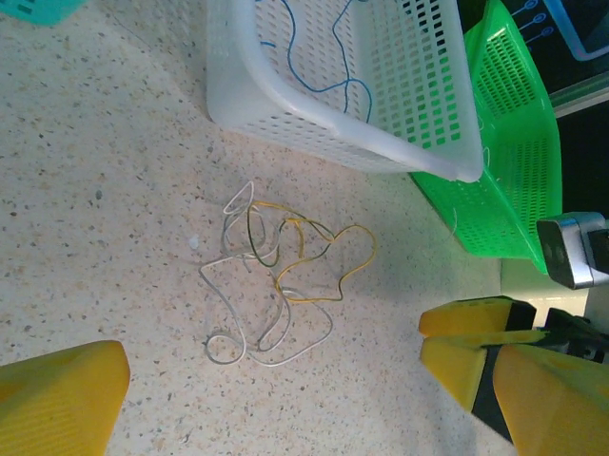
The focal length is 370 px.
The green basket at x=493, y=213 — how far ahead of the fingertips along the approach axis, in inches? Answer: 12.2
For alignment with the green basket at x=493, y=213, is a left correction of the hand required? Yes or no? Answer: no
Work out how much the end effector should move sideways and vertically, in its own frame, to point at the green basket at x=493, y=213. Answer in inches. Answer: 8.0 to the right, 3.9 down
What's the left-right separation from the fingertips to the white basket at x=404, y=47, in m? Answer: 0.099 to the right
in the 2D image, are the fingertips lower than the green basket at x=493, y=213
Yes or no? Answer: yes
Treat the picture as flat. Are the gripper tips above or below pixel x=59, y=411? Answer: above
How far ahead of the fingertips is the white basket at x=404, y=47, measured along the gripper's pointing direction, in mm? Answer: 371
